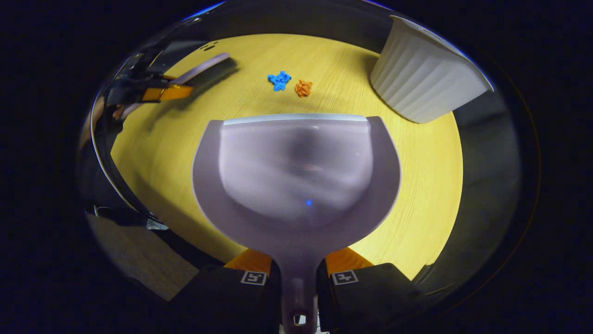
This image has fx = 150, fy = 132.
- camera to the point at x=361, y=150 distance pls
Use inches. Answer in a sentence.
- In camera coordinates, the point at x=361, y=150 has a depth of 6.4 inches.
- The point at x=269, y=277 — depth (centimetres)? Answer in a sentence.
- Along the camera's viewing axis, the point at x=269, y=277 is 6.8 centimetres out.
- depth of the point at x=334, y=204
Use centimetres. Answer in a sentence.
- From where the picture was taken, the point at x=334, y=204 is about 15.1 centimetres away.
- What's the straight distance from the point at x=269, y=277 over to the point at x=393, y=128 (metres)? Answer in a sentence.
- Measured point to point, the point at x=269, y=277 and the point at x=393, y=128 are 0.295 metres apart.
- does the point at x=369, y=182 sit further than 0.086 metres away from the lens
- yes
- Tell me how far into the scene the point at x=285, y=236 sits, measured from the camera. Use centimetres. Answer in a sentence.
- Seen from the camera, the point at x=285, y=236 lies at a depth of 12.8 centimetres.
